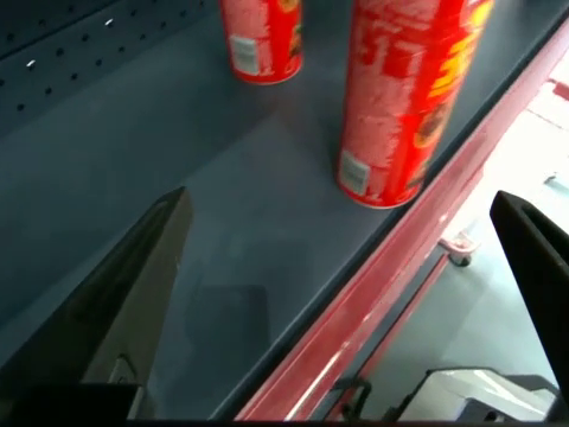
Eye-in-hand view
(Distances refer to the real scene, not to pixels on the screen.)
The direct distance between pixel (141, 271) and pixel (317, 174) works out to 22.9cm.
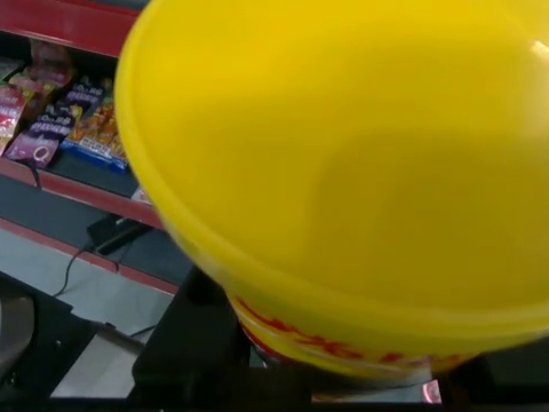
The direct distance between pixel (77, 107) and pixel (36, 212) works out to 56.1cm.
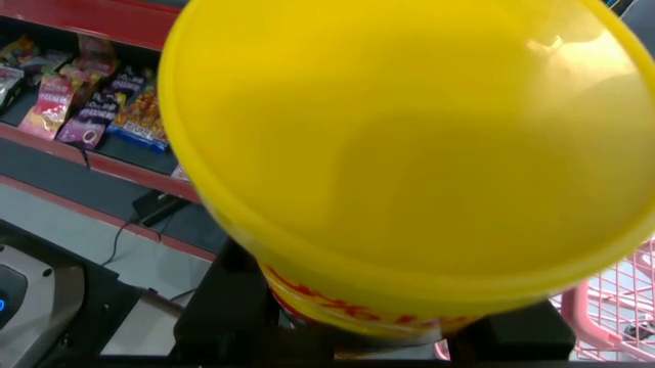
The direct distance between pixel (74, 170) and pixel (208, 228) works out to 56.6cm.
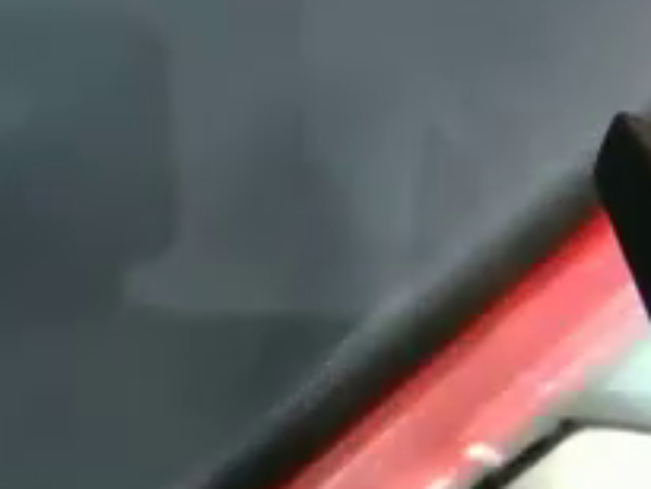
The direct distance between pixel (227, 382) and pixel (595, 103) works out to 8.2cm.
